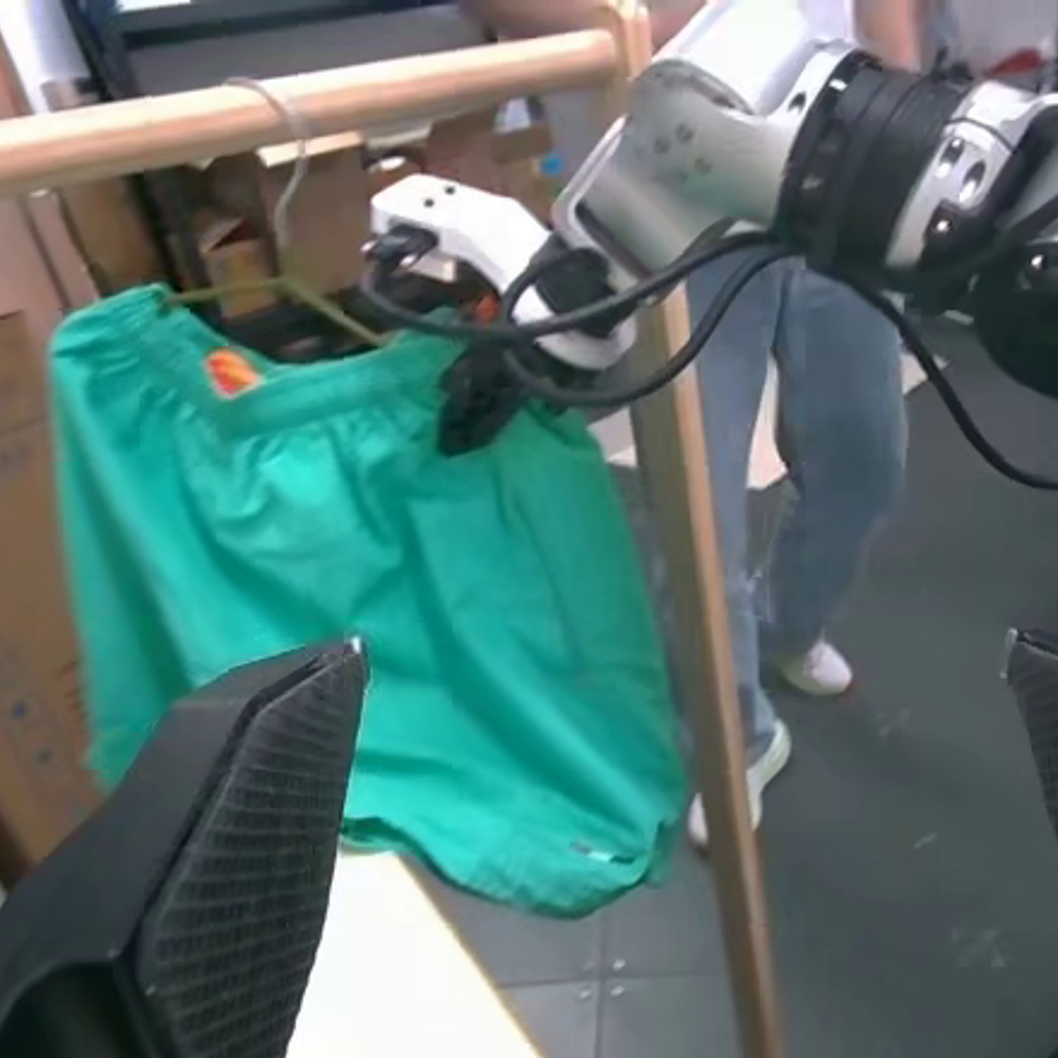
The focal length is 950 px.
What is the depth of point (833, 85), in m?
0.304
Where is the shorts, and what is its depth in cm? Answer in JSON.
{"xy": [395, 626], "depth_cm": 46.5}
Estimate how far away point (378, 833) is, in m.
0.410
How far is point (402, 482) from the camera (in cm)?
45.3
